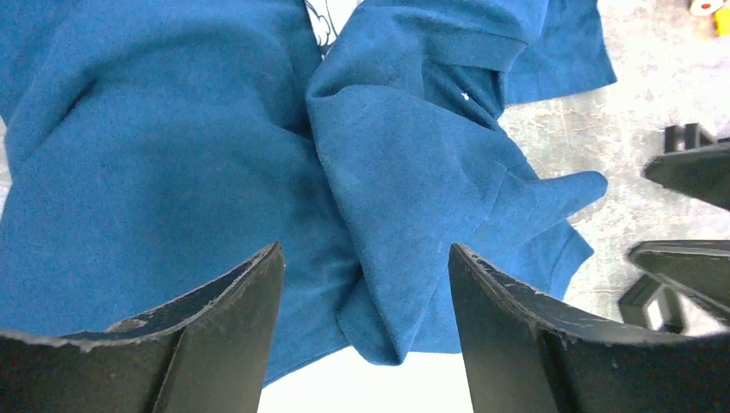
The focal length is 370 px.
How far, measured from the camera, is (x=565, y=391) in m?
0.060

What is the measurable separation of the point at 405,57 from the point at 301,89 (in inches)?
2.48

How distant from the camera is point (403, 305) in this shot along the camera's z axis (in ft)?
0.646

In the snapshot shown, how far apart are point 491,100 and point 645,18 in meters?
0.275

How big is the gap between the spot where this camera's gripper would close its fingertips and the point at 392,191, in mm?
45

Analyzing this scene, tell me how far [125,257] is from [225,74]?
0.293 feet

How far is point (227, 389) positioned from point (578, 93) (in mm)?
363

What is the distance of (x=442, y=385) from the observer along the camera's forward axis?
0.832ft

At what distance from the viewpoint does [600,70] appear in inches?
13.20

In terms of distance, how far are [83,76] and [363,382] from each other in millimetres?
207

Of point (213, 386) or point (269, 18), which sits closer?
point (213, 386)

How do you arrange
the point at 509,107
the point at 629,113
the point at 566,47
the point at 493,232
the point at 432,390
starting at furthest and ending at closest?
the point at 629,113, the point at 566,47, the point at 509,107, the point at 432,390, the point at 493,232

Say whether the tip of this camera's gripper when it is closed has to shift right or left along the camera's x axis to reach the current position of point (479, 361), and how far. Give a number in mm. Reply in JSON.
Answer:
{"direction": "right", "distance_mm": 33}

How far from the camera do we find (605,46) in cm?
33.8

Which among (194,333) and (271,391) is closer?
(194,333)

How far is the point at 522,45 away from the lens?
0.822ft

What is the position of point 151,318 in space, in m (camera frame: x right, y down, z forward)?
(-0.046, 0.023, 0.077)

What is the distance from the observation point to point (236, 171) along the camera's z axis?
173 mm

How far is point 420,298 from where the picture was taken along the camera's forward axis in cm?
20.1

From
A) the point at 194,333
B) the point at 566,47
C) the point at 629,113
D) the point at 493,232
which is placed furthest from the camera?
the point at 629,113

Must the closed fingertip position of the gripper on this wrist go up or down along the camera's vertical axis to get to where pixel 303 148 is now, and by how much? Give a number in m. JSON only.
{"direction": "up", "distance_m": 0.049}

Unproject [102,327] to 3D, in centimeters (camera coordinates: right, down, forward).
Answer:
(-10.6, 4.7, 14.5)

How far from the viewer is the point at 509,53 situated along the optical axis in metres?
0.251

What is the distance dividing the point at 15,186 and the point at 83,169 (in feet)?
0.072

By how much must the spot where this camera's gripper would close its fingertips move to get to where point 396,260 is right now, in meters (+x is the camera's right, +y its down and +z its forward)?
(0.015, 0.008, 0.042)

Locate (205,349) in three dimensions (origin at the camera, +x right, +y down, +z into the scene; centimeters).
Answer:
(-3.4, 2.9, 7.6)

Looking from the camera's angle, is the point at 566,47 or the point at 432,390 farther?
the point at 566,47
